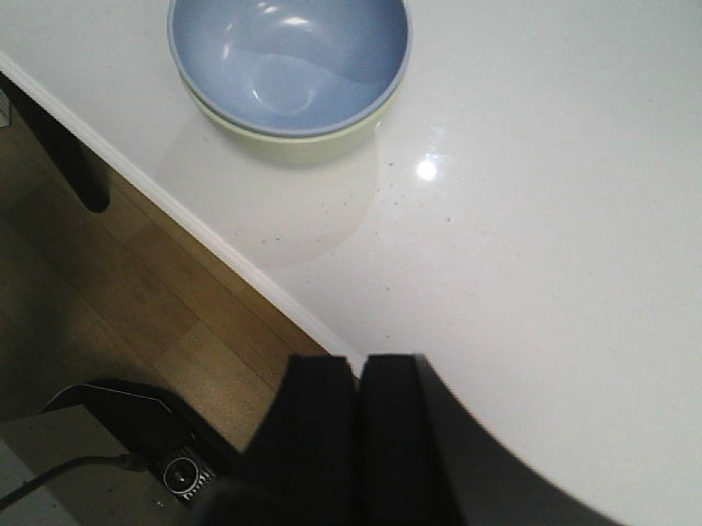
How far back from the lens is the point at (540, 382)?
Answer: 297 mm
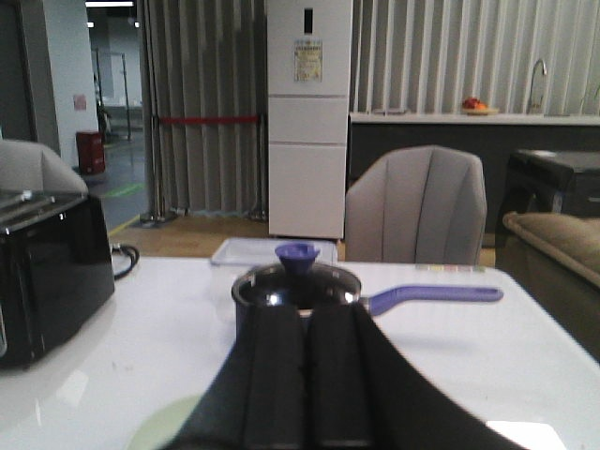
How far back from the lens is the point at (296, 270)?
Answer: 604 mm
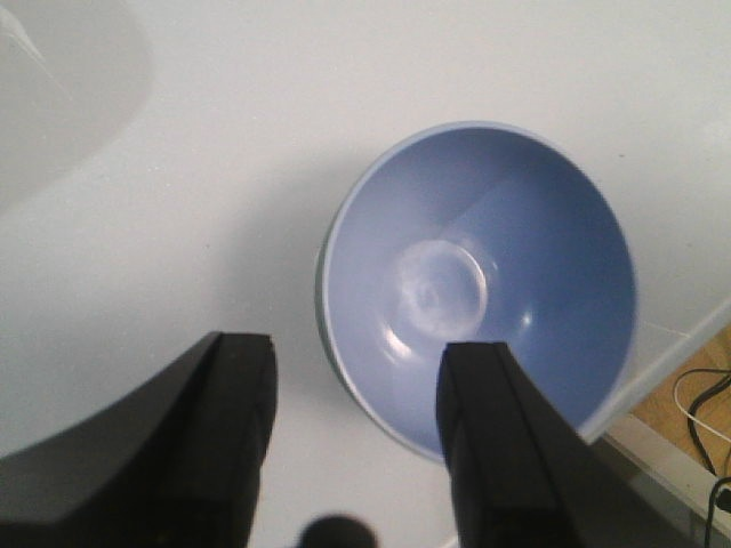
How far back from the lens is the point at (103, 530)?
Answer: 65 mm
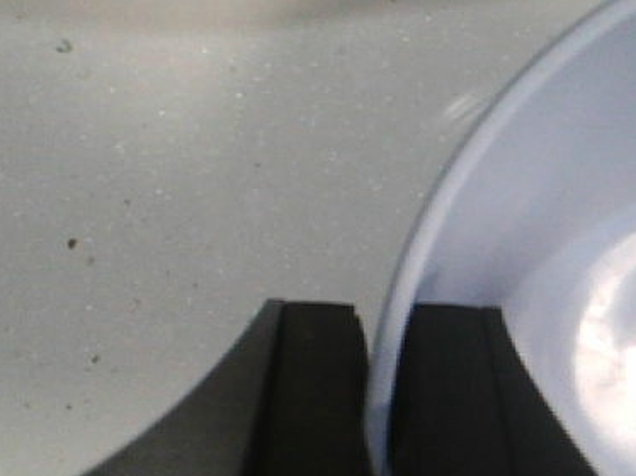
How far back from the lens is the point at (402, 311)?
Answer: 108 mm
